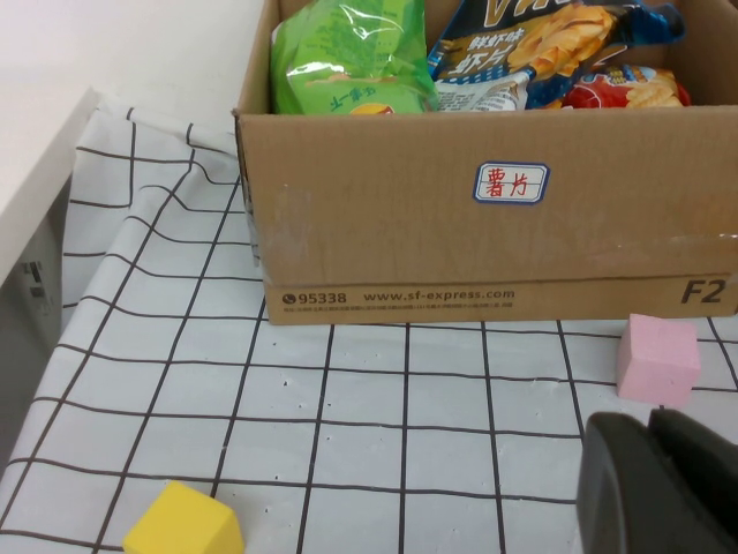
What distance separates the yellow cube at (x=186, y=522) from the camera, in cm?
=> 30.8
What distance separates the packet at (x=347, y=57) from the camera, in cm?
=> 46.6
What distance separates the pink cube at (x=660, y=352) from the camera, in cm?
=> 39.9
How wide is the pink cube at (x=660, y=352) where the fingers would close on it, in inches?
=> 1.8
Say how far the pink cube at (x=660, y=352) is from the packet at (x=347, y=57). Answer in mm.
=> 269
